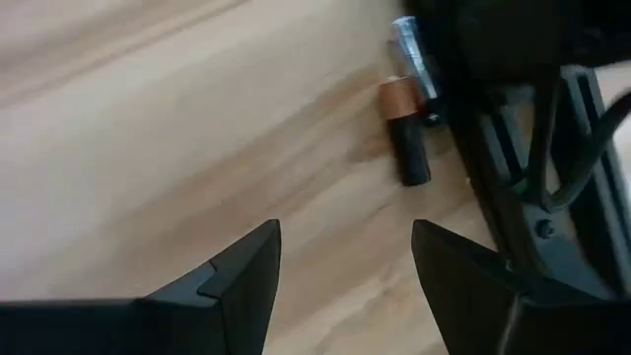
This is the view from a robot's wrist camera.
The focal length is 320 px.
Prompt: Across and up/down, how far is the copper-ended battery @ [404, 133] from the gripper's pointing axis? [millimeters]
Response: Right 27 mm, then up 23 mm

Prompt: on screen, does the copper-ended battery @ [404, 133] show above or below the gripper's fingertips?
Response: Above

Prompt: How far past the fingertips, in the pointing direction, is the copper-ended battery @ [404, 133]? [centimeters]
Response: 4.9 cm

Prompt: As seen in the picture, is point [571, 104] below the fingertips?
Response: No

